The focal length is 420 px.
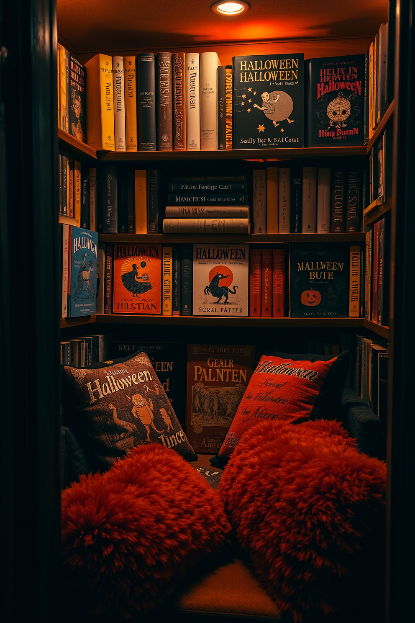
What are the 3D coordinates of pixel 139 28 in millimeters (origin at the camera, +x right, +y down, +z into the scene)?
(-270, -1122, 1655)

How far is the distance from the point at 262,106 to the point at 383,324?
3.21 feet

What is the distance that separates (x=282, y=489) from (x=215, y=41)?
177 cm

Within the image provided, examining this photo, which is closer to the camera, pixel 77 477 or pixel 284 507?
pixel 284 507

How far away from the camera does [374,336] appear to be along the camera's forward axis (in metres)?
1.69

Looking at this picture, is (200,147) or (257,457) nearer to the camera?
(257,457)

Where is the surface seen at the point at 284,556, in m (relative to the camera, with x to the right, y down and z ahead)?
(0.15, 0.47, 0.81)

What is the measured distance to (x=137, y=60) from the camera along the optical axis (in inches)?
66.2

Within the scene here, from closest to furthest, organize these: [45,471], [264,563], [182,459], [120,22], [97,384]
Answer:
[45,471] → [264,563] → [182,459] → [97,384] → [120,22]

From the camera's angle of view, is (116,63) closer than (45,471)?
No

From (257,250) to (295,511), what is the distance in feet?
3.74

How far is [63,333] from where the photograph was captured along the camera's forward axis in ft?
5.82

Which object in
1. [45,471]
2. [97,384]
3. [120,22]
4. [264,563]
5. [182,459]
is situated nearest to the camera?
[45,471]

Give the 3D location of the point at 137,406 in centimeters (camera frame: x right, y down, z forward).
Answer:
(-23, 30, 133)

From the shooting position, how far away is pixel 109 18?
159 cm

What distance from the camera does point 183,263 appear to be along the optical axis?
1.78m

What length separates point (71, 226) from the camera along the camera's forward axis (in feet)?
4.91

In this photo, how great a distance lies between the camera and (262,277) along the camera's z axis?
174 centimetres

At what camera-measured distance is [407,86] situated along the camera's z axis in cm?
64

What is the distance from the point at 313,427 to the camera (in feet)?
3.85

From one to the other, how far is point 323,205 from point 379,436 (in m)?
0.92

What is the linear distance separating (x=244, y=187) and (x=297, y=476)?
1.21 m

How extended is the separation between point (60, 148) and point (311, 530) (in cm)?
147
